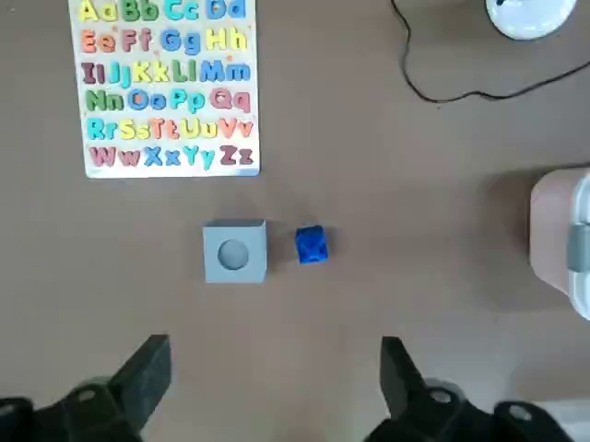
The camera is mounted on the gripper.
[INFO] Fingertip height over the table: 0.47 m
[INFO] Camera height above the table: 0.62 m
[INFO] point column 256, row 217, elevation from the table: 0.00 m
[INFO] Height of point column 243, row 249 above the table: 0.07 m
